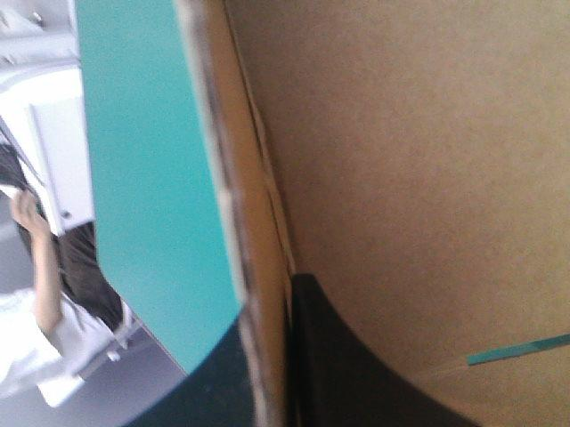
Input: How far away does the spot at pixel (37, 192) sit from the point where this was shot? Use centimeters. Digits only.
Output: 147.0
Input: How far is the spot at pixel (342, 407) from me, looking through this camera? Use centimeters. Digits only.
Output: 6.1
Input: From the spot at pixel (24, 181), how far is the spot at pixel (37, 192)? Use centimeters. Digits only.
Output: 9.2
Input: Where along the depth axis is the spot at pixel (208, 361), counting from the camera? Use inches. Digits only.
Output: 3.0
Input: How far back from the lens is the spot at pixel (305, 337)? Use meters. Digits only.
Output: 0.085
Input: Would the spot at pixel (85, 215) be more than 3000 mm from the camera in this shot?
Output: No.
